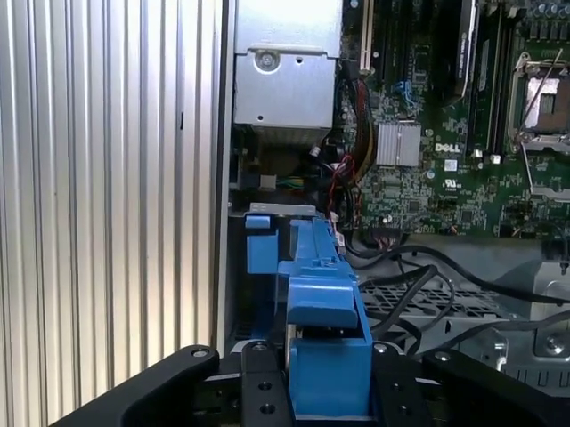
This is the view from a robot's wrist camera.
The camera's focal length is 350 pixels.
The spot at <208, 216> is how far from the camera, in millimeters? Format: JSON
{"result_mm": 395}
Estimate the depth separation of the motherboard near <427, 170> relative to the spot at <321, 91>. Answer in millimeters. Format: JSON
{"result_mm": 148}
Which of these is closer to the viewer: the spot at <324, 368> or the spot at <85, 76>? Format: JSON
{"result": "spot at <324, 368>"}
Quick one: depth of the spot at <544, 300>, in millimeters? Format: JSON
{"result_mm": 298}
